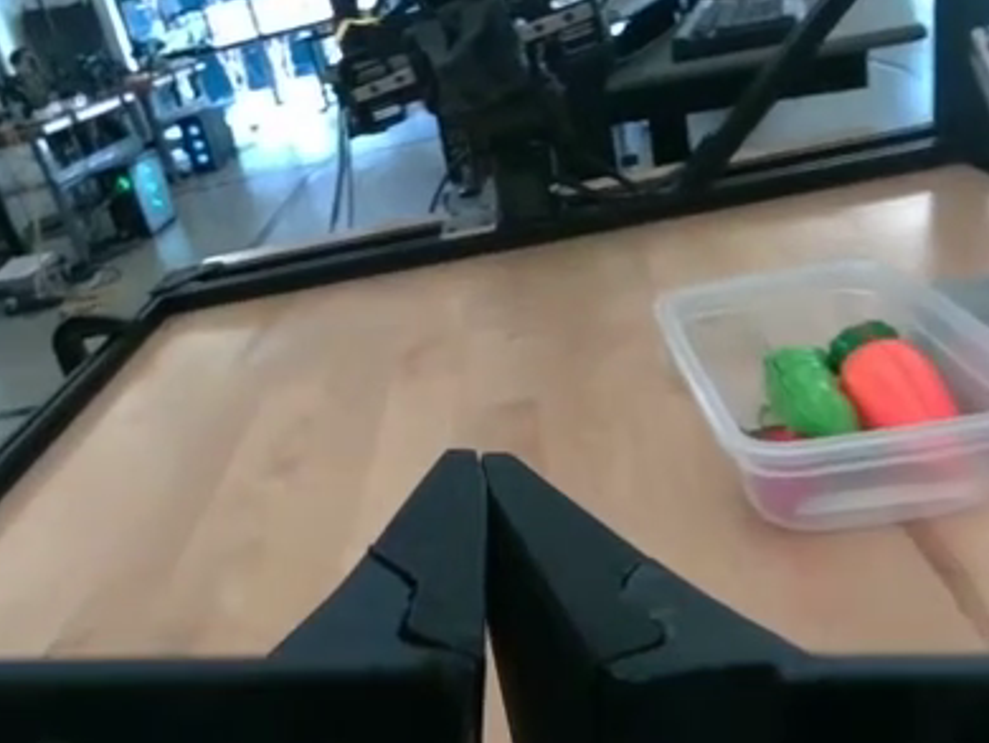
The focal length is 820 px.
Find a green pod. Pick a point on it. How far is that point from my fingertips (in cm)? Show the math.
Where the fingertips would meet: at (488, 496), depth ≈ 11.0 cm
Green pod: at (807, 404), depth ≈ 36.2 cm
Ahead = object depth − fingertip depth = 36.2 − 11.0 = 25.2 cm
Right of the fingertips ≈ 16.5 cm
Down from the fingertips ≈ 0.4 cm
Straight-line distance = √(ahead² + right² + down²) = √(25.2² + 16.5² + 0.4²) = 30.1 cm
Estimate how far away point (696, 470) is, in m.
0.396
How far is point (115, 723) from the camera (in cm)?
3.5
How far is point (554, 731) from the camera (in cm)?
7.2
